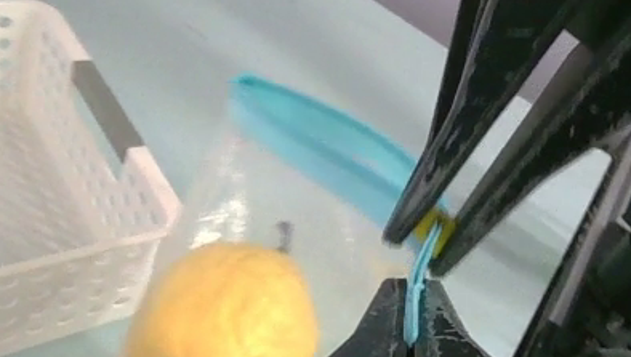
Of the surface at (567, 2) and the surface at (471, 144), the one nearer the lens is the surface at (567, 2).
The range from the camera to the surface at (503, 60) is 14.0 cm.
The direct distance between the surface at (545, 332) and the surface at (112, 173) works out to 32.7 cm.
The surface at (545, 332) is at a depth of 50.6 cm.
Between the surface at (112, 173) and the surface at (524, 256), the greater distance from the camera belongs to the surface at (524, 256).
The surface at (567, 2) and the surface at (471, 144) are 3.8 cm apart.
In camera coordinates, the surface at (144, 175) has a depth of 39.2 cm.
